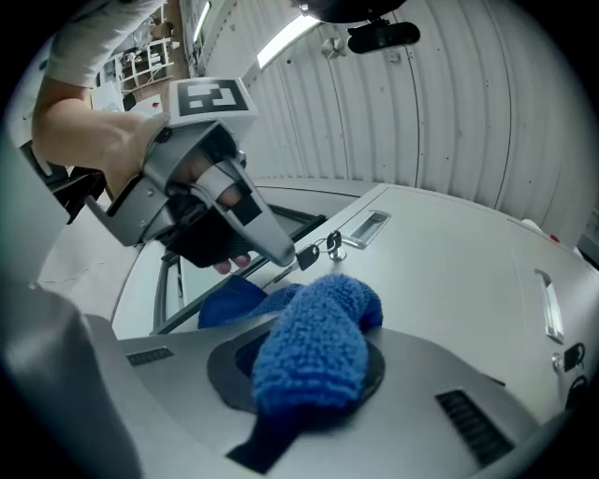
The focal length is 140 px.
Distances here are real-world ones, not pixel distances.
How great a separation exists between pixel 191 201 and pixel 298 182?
2.069 metres

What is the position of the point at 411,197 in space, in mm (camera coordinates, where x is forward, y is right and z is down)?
(249, 234, -88)

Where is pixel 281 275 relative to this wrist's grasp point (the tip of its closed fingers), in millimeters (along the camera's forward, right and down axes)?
(54, -16, -11)

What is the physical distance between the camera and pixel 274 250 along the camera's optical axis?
11.8 cm

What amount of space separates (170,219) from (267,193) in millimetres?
2701

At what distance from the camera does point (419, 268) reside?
0.406 ft

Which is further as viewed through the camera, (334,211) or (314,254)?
(334,211)

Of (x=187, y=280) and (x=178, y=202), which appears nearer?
(x=178, y=202)

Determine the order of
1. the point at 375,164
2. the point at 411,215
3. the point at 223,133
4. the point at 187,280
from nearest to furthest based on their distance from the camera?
the point at 223,133 < the point at 411,215 < the point at 375,164 < the point at 187,280

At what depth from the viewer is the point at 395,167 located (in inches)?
42.36

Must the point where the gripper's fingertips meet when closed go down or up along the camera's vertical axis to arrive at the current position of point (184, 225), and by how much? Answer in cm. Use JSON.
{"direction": "up", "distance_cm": 6.5}

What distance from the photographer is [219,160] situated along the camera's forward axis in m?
0.088

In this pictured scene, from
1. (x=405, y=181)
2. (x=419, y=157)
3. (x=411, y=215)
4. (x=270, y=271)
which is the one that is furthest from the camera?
(x=405, y=181)

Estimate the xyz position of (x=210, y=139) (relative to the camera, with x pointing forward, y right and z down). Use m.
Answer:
(0.075, -0.062, -0.068)

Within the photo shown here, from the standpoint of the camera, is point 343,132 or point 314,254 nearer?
point 314,254

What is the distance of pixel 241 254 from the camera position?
0.133 meters

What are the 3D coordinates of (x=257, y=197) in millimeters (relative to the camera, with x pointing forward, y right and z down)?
(100, -32, -31)

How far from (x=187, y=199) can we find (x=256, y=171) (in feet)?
11.271

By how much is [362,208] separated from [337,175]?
157.8 centimetres

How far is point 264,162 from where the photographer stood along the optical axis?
8.517ft

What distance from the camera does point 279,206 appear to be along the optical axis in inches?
98.05

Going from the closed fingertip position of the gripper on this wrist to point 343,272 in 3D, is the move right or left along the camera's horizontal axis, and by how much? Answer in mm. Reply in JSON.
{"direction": "right", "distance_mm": 52}

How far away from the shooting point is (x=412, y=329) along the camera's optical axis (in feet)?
0.271

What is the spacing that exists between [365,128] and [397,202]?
1327 millimetres

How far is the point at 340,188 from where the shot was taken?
1.471 m

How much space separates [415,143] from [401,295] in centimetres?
138.0

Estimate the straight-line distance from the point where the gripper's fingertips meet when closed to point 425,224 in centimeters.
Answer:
22.4
